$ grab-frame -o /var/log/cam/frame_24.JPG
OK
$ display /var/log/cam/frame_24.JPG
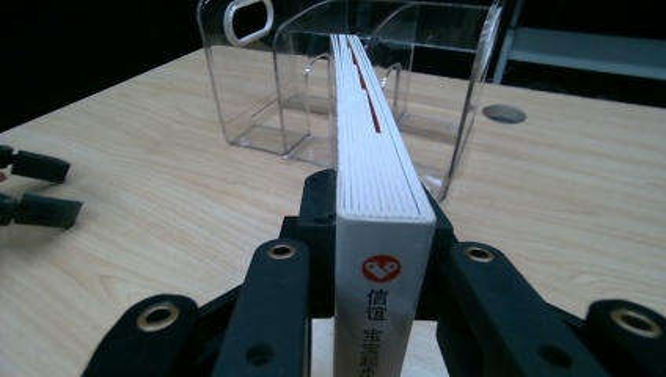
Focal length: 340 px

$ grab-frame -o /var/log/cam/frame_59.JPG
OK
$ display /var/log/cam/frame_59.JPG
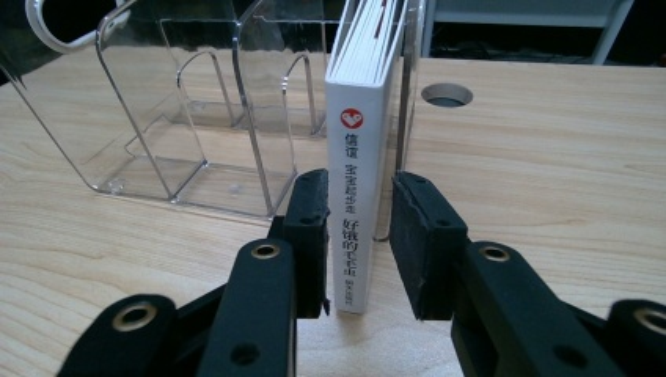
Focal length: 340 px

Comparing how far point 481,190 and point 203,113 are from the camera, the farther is point 203,113.
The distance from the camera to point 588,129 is 283 millimeters.
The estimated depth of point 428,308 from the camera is 82 millimeters.
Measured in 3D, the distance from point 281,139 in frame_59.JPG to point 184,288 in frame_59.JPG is 108 millimeters.
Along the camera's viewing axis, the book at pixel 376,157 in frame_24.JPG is 84 millimeters out.
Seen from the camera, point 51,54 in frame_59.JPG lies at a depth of 224 millimeters.
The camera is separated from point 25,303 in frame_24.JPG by 232 millimeters.
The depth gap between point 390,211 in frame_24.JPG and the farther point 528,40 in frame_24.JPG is 1494 millimeters.
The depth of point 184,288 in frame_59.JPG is 202 millimeters.
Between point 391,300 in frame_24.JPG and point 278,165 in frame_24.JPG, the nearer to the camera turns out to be point 391,300 in frame_24.JPG.
